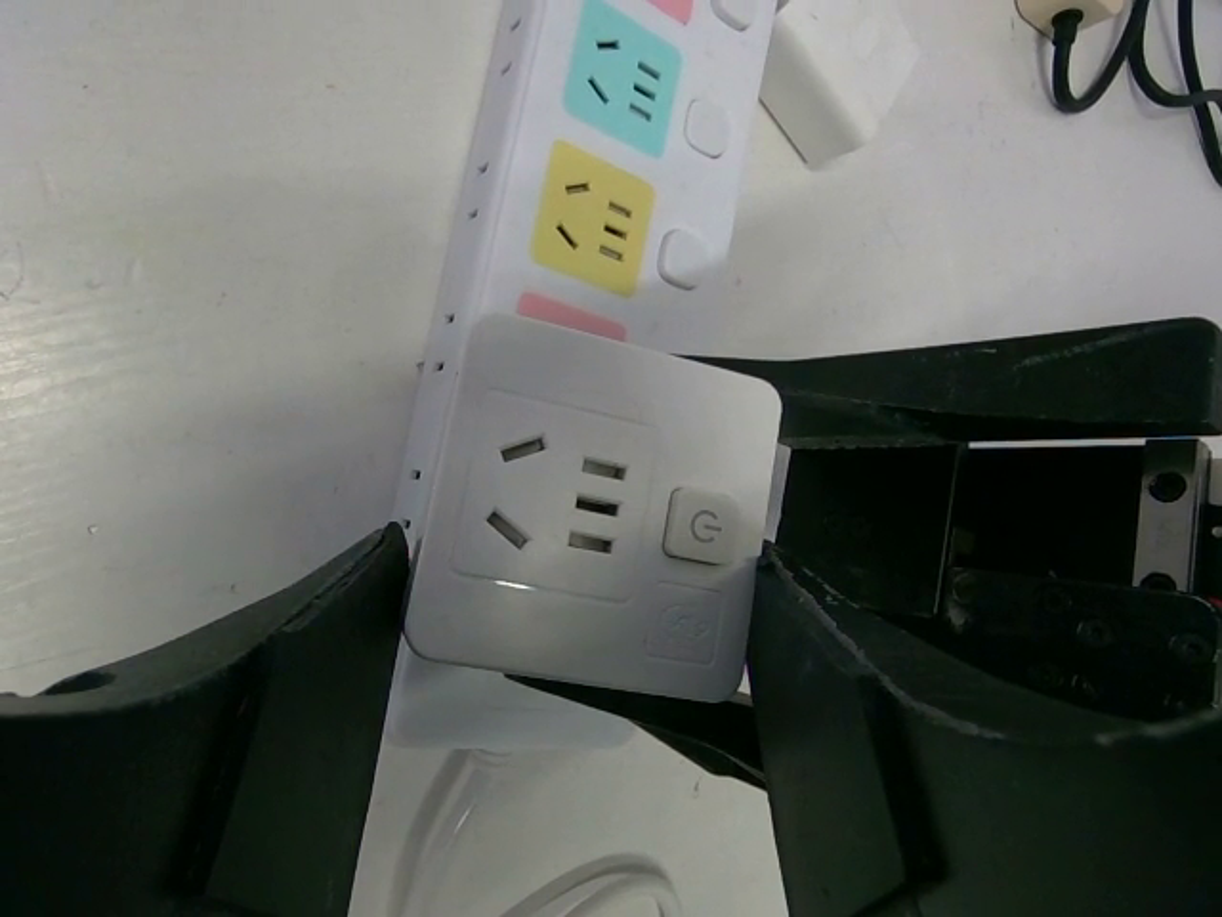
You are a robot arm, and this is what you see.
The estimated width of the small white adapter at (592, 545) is 60 millimeters.
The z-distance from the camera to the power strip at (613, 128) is 212 millimeters.
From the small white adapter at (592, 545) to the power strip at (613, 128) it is 135 millimeters.
